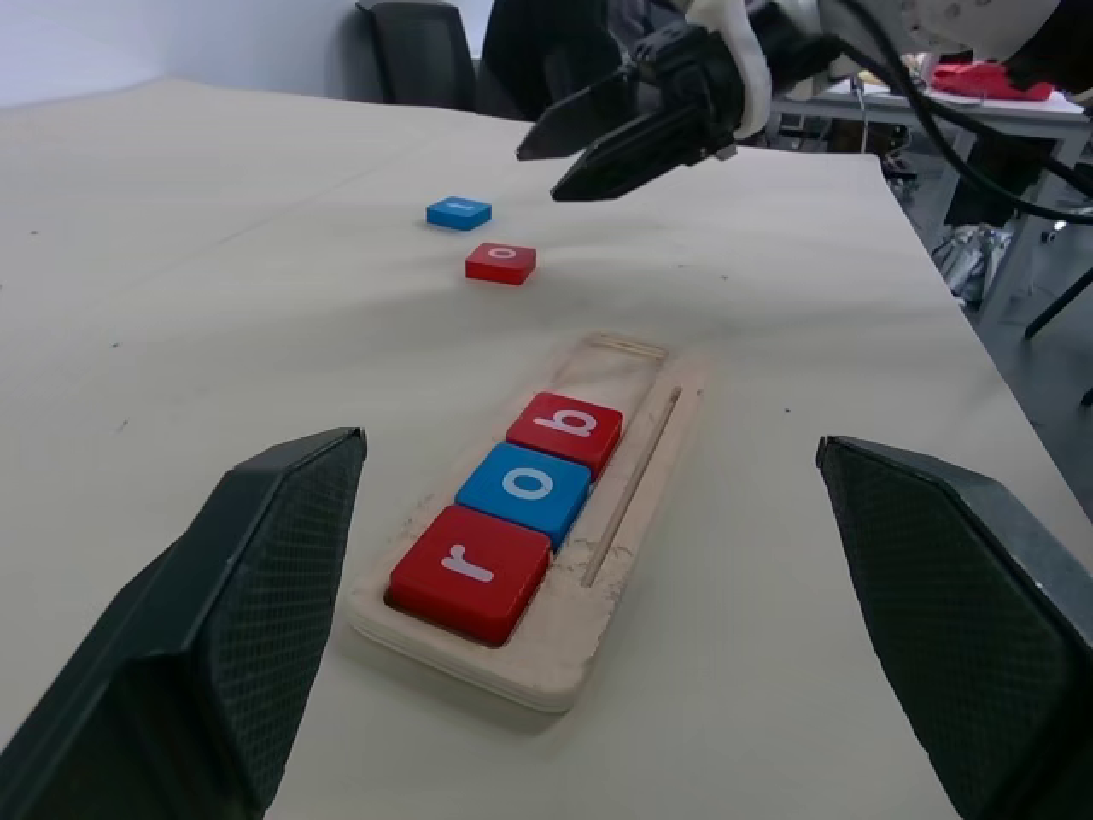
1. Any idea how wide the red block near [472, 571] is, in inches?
about 1.2 inches
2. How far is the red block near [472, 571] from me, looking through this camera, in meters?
about 0.148 meters
